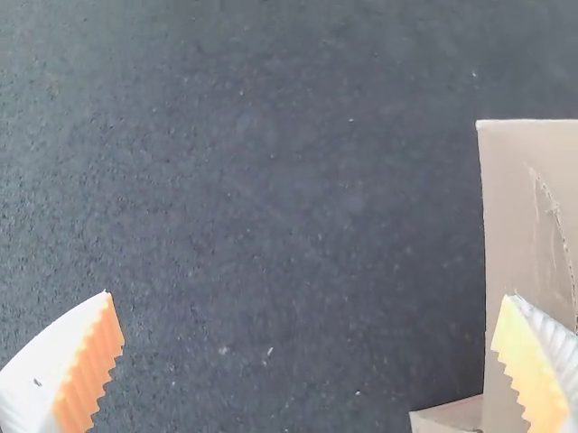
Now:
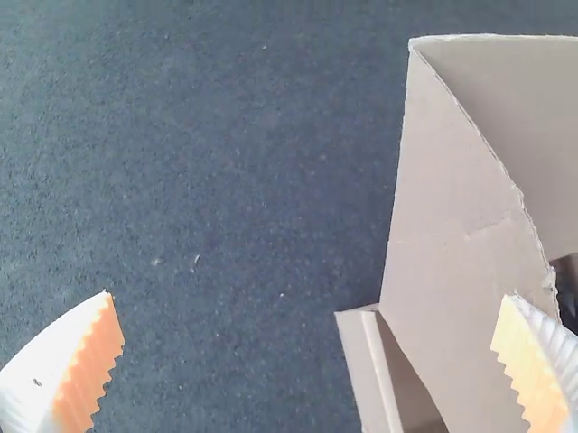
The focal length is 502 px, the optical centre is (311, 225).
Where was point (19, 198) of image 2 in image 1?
[63, 258]
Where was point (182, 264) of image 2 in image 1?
[253, 355]
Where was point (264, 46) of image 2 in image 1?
[350, 117]
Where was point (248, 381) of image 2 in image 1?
out of view
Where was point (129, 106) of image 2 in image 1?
[198, 170]
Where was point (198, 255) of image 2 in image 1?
[271, 347]
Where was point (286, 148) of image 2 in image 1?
[372, 237]
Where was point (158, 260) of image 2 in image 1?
[226, 348]
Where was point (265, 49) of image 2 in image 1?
[351, 120]
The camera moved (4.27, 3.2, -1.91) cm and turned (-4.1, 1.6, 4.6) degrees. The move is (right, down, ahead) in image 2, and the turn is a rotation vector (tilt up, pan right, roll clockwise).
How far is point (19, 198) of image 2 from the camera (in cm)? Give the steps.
In image 1: (63, 258)
Lens distortion: too large to triangulate
Depth ≈ 28.9 cm
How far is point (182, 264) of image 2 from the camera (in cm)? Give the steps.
In image 1: (253, 355)
Lens distortion: small
With the camera's turn undone = (253, 355) rotated by (4.1, -1.6, -4.6) degrees = (249, 322)
Parallax in x = 249 − 182 = 67 px
Pixels from centre = 249 − 311 = -62 px
Depth = (focal length × move right − pixels from centre × move ahead) / parallax = (502 × 4.27 − (-62) × (-1.91)) / 67 = (2143.54 − 118.42) / 67 = 2025.12 / 67 = 30.2 cm
